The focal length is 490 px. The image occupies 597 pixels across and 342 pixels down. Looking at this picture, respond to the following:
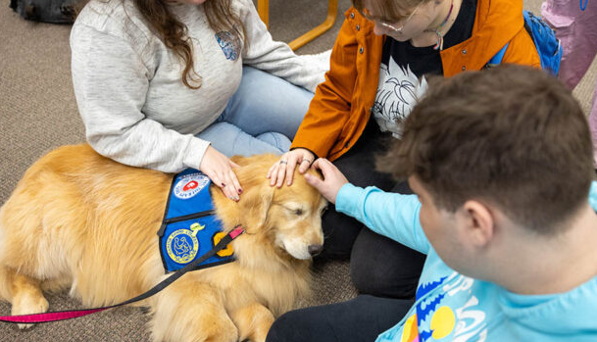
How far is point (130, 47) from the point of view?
1.57 metres

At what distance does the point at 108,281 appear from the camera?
1.73 meters

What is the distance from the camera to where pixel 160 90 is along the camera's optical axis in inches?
67.5

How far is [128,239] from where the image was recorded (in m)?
1.68

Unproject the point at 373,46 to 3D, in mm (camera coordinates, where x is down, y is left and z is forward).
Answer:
(-382, -230, 1491)

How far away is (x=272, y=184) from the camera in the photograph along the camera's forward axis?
1.50 metres

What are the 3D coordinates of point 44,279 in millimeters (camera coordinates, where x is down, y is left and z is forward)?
(396, 919, 1807)

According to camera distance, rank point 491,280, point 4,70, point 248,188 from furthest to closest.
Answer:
point 4,70
point 248,188
point 491,280

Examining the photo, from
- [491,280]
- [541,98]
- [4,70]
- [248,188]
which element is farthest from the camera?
[4,70]

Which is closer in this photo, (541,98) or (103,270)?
(541,98)

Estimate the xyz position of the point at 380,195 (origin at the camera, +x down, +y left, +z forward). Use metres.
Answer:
(0.07, -0.24, 1.37)

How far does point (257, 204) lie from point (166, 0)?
742mm

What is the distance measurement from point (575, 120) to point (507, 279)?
250 millimetres

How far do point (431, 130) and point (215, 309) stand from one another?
46.5 inches

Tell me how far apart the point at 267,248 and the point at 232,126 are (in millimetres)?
606

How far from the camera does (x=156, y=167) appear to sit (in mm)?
1715

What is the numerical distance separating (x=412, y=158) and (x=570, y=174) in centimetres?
21

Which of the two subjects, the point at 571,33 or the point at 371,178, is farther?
the point at 571,33

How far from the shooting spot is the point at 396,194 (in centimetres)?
137

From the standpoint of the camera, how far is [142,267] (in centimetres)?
169

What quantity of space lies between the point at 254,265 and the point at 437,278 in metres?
0.78

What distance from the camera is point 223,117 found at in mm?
2072

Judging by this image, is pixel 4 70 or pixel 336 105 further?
pixel 4 70
